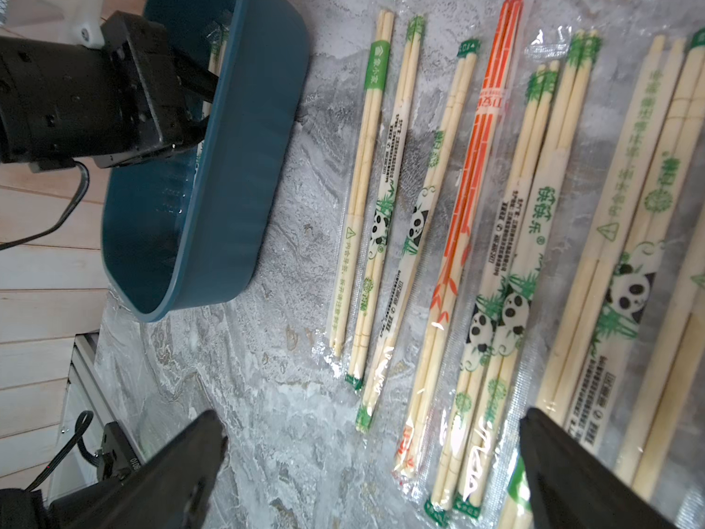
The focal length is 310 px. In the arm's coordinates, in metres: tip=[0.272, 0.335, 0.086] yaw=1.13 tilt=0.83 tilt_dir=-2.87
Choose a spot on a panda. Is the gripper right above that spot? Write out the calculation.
Panda: pixel (481, 333)
Spot straight below the gripper: (462, 380)
Error right in the image ≈ 0.010 m
Error up in the image ≈ 0.021 m
Image right, in the arm's axes = (cos(yaw), sin(yaw)) = (cos(1.13), sin(1.13)) = (0.427, 0.904)
Image up, in the arm's axes = (-sin(yaw), cos(yaw)) = (-0.904, 0.427)
Move = error right × image right + error up × image up = 0.010 × (0.427, 0.904) + 0.021 × (-0.904, 0.427) = (-0.015, 0.018) m
Goal = tip + move = (0.272, 0.335) + (-0.015, 0.018) = (0.257, 0.353) m
Length of the move = √((-0.015)² + 0.018²) = 0.023 m
Lined up (within 0.02 m)? 0.023 ≥ 0.02, so no
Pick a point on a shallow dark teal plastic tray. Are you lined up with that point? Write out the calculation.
Shallow dark teal plastic tray: pixel (174, 203)
Spot straight below the gripper: (462, 380)
Error right in the image ≈ -0.287 m
Error up in the image ≈ 0.121 m
Image right, in the arm's axes = (cos(yaw), sin(yaw)) = (cos(1.13), sin(1.13)) = (0.427, 0.904)
Image up, in the arm's axes = (-sin(yaw), cos(yaw)) = (-0.904, 0.427)
Move = error right × image right + error up × image up = -0.287 × (0.427, 0.904) + 0.121 × (-0.904, 0.427) = (-0.232, -0.208) m
Goal = tip + move = (0.272, 0.335) + (-0.232, -0.208) = (0.040, 0.127) m
Length of the move = √((-0.232)² + (-0.208)²) = 0.312 m
Lined up (within 0.02 m)? 0.312 ≥ 0.02, so no
